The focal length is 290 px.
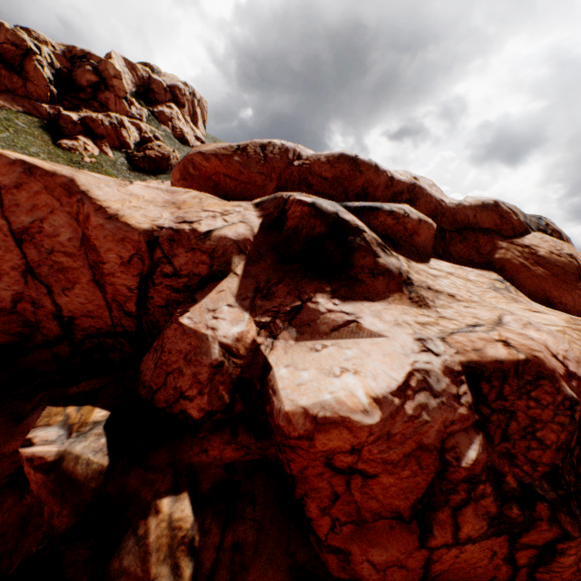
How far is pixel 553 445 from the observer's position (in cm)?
952

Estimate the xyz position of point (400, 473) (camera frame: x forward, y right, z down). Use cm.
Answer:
(925, 351, 582)

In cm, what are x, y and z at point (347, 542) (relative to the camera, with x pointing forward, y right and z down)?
(955, 187, 829)

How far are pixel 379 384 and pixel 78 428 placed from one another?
34.5 feet

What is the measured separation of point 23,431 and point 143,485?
5.98 meters

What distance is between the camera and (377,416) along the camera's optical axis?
28.9 ft

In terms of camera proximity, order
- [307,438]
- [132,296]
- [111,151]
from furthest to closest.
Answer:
[111,151], [132,296], [307,438]

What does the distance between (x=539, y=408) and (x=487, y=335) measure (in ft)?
10.0

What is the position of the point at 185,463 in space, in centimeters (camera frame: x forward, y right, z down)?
(1046, -378, 623)

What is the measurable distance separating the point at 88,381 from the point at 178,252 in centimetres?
740

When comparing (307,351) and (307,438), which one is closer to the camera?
(307,438)

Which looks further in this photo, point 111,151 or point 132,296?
point 111,151

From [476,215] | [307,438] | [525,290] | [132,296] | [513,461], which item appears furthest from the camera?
[476,215]

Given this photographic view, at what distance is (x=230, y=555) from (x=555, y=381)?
12.3m

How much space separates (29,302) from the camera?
15648 mm

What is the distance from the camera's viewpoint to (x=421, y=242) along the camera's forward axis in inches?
797

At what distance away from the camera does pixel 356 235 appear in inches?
666

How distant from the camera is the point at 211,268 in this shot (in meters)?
14.9

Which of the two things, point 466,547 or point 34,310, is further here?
point 34,310

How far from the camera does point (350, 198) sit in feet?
71.9

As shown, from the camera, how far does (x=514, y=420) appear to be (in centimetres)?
989

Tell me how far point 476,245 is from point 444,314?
11.2 meters

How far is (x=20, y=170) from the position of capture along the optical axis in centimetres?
1534
